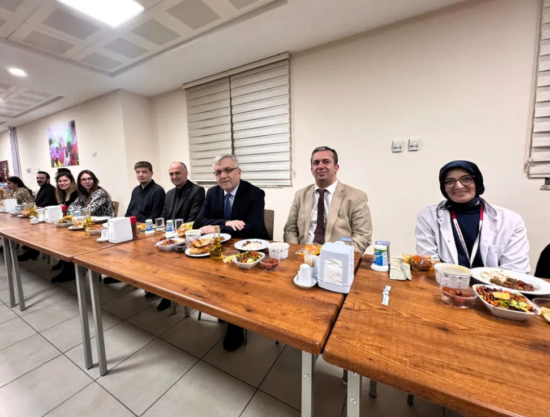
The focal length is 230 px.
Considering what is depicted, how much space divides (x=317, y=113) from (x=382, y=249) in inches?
84.5

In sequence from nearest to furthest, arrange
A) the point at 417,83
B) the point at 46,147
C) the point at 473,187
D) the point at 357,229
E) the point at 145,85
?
the point at 473,187 < the point at 357,229 < the point at 417,83 < the point at 145,85 < the point at 46,147

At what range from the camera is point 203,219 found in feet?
6.12

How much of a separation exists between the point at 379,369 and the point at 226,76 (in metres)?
3.69

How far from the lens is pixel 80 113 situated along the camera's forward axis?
14.5 ft

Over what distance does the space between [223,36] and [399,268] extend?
2.75 metres

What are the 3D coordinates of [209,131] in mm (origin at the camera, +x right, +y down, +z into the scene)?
(-1034, -1216, 3560)

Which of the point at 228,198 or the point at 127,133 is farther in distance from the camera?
the point at 127,133

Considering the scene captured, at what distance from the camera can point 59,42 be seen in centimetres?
252

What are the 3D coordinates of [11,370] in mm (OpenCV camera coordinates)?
(-1672, 1025, 1414)

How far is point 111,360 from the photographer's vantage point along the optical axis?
58.3 inches

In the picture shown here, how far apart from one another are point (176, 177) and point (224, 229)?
1225mm

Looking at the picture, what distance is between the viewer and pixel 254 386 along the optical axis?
1309mm

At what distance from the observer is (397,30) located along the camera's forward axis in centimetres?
228

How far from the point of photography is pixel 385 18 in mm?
2199

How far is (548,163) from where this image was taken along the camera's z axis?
6.18 feet

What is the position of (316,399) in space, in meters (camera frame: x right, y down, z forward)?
(0.22, 1.04, 1.24)

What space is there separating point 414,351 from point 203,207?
183 cm

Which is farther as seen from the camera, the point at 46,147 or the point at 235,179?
the point at 46,147

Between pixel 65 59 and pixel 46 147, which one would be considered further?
pixel 46 147

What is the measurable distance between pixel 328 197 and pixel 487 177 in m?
1.52

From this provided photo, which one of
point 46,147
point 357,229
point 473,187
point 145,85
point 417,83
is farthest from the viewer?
point 46,147

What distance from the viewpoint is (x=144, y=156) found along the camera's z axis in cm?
412
